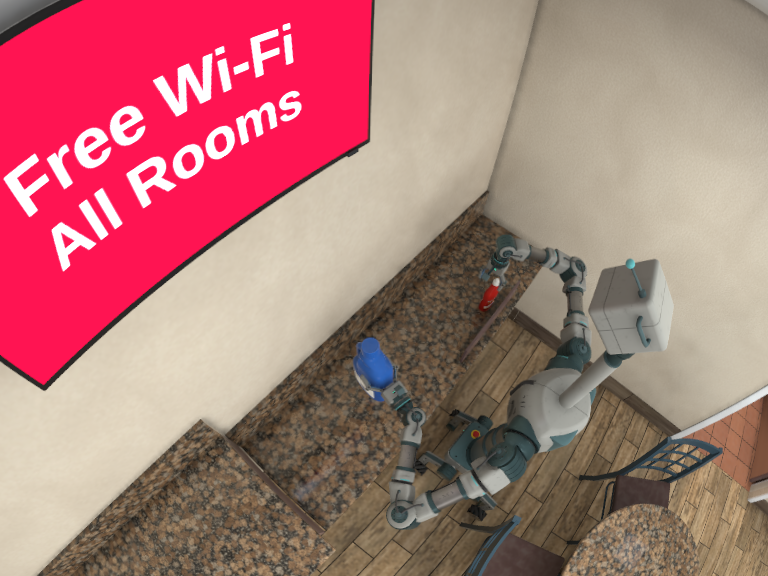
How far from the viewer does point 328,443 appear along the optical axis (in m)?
1.43

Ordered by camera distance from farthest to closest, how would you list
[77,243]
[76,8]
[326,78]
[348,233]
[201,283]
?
1. [348,233]
2. [201,283]
3. [326,78]
4. [77,243]
5. [76,8]

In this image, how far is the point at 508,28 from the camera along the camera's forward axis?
1.14 metres

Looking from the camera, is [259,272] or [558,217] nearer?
[259,272]

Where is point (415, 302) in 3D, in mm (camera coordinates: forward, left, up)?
(1835, -152, -70)

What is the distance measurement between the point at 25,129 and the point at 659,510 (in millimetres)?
2227

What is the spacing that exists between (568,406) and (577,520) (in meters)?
1.53

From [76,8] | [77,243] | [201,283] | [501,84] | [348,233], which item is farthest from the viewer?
[501,84]

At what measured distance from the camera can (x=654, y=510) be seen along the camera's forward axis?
1213mm

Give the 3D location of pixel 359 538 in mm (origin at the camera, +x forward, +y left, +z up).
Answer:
(1791, 135, -1381)

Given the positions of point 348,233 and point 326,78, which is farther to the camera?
point 348,233

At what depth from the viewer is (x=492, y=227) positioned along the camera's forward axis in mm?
2154

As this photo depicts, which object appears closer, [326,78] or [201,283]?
[326,78]

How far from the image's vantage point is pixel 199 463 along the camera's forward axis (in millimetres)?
1117

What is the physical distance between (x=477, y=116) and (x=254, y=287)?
3.565ft

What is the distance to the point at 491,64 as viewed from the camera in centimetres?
121.7

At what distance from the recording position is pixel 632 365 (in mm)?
2055

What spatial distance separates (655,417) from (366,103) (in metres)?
2.75

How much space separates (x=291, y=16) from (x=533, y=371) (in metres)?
2.48

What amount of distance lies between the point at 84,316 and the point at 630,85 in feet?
5.95

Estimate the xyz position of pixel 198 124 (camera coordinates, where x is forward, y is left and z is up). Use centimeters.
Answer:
(43.4, 24.6, 21.7)

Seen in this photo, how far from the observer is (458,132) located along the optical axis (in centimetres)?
135.0

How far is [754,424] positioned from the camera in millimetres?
2096
